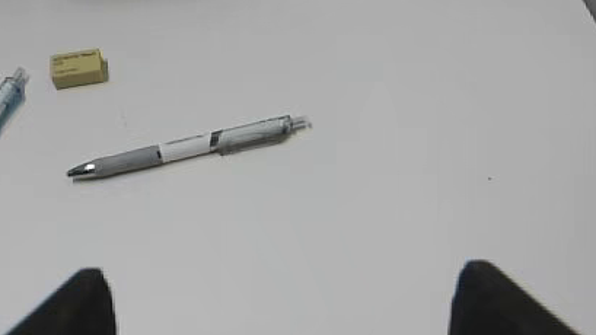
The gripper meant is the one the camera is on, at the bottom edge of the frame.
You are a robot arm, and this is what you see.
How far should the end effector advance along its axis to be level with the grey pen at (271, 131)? 0.303 m
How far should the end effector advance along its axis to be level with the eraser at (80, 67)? 0.351 m
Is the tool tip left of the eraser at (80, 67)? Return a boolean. False
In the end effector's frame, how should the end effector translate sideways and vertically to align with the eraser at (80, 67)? Left: 0.125 m; down: 0.057 m
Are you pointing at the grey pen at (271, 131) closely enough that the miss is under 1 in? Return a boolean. False
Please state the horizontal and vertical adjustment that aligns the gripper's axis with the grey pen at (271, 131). Left: 0.003 m; down: 0.083 m
